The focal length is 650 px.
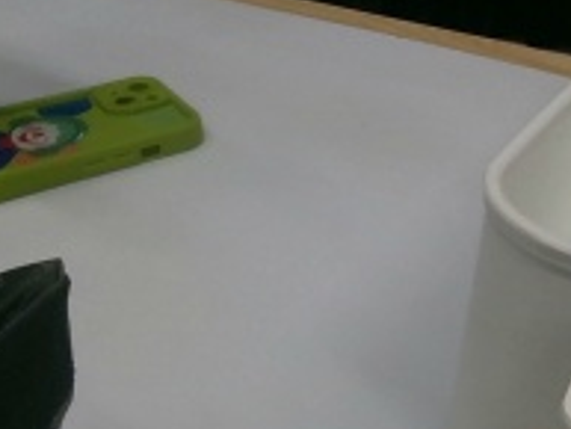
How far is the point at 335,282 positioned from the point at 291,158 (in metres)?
0.098

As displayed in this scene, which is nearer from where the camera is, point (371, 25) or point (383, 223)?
point (383, 223)

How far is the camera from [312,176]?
312 mm

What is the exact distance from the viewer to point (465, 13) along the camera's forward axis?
6.538ft

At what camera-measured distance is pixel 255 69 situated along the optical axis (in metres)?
0.421

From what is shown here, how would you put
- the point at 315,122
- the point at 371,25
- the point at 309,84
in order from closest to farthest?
the point at 315,122 < the point at 309,84 < the point at 371,25

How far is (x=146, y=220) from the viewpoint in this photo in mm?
280

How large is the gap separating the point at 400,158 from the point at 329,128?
47 mm

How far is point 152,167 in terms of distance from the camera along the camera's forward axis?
0.318 metres

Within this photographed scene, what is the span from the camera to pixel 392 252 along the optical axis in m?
0.262

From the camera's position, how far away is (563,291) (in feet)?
0.365

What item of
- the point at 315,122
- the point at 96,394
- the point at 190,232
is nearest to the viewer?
the point at 96,394

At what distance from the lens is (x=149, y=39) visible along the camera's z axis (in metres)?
0.468

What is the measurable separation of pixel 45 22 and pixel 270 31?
0.173 metres

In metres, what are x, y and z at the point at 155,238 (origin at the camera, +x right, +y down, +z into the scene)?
(-0.055, 0.010, 0.270)

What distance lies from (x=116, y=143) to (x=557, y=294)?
0.812ft

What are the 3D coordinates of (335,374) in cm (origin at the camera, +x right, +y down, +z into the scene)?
(1.7, 5.3, 20.9)

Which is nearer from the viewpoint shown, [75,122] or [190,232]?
[190,232]

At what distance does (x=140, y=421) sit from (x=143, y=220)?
108mm

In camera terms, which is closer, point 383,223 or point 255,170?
point 383,223

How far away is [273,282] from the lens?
24.7 centimetres

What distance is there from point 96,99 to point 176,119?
51 millimetres

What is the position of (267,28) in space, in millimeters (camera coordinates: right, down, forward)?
(-13, -139, 490)
